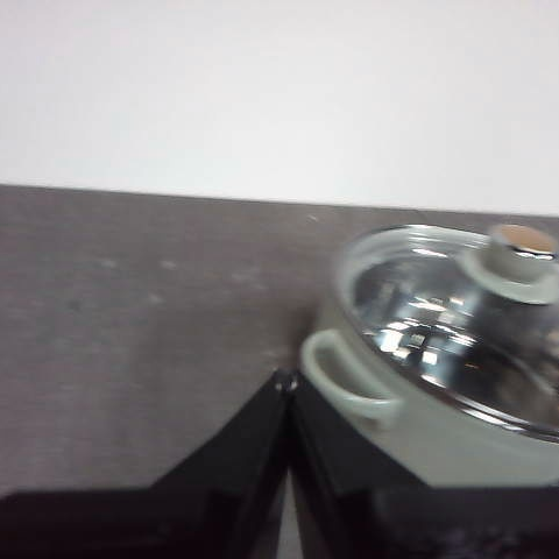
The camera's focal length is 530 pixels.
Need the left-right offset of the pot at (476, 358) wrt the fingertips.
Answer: right by 170 mm
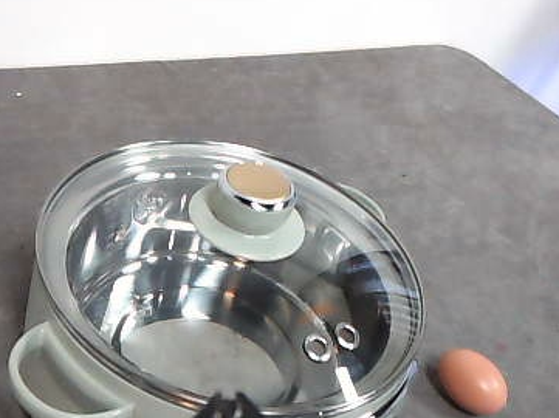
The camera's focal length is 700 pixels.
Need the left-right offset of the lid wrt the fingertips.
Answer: left by 5 mm
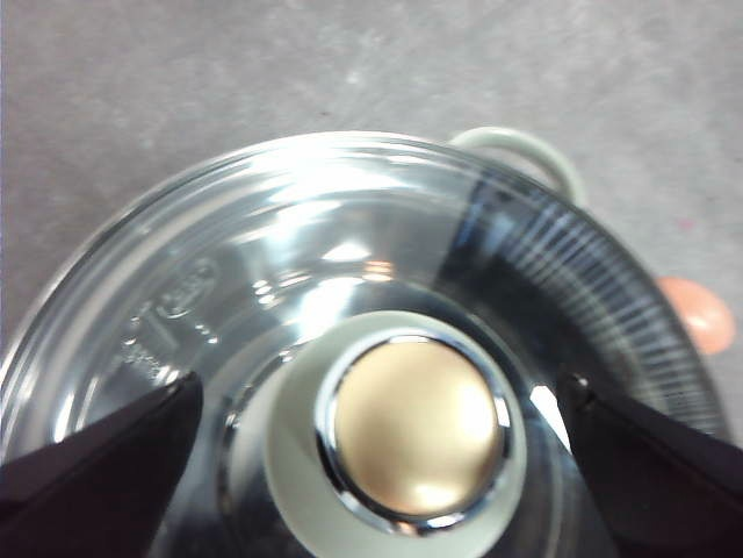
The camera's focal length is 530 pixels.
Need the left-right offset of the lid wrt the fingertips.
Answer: left by 39 mm
